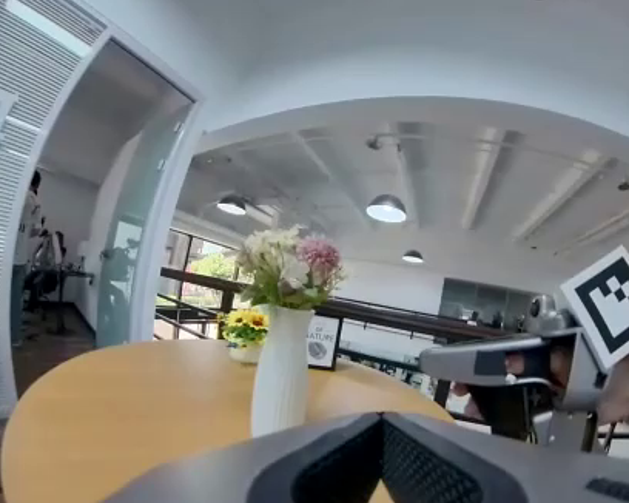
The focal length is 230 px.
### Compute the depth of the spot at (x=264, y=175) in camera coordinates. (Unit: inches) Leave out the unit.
177.8

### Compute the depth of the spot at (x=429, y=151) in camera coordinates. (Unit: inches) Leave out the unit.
123.8

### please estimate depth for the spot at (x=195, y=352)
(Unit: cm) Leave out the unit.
67.6

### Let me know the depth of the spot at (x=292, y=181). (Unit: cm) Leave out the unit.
468.0

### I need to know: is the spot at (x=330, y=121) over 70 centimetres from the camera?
Yes.

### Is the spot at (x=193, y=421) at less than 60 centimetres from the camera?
Yes.

